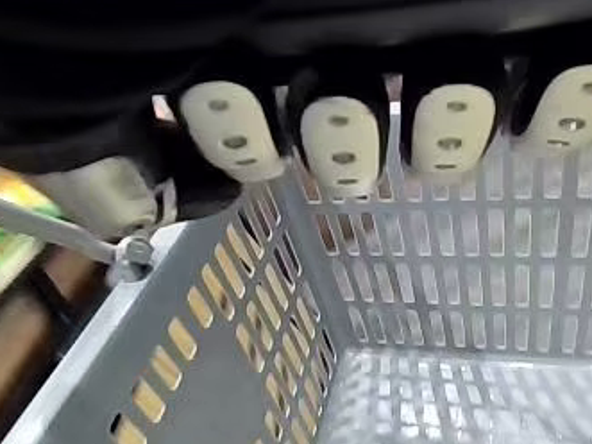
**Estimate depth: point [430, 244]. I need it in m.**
0.327 m

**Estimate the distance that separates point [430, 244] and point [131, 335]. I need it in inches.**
7.5 in

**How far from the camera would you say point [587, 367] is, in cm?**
34.3 cm

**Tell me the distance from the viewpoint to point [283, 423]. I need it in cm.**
30.7 cm

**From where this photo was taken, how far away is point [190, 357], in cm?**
23.6 cm

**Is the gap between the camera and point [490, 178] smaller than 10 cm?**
no

